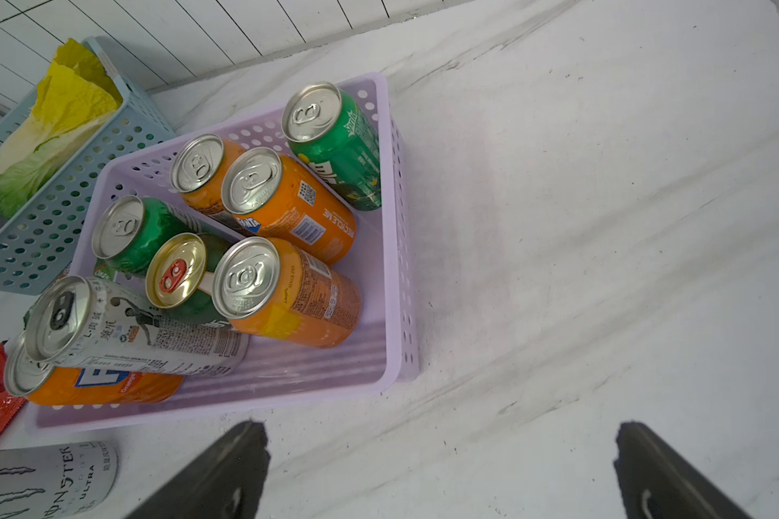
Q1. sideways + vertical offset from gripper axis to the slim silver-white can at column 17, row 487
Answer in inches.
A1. 13.2 inches to the left, then 8.1 inches down

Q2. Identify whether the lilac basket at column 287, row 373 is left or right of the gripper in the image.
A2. left

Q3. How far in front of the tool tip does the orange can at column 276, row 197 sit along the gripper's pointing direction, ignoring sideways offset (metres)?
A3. 0.192 metres

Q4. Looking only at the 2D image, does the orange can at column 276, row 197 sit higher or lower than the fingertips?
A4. higher

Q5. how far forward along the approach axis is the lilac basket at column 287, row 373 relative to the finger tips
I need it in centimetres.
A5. 18.8 centimetres

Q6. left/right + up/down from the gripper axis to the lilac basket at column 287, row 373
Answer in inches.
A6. 5.8 inches to the left, then 6.9 inches down

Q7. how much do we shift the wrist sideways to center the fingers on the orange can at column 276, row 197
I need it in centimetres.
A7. 12.6 centimetres to the left

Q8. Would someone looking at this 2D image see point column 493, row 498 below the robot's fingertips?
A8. yes

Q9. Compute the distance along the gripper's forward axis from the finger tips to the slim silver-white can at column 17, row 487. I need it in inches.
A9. 4.2 inches

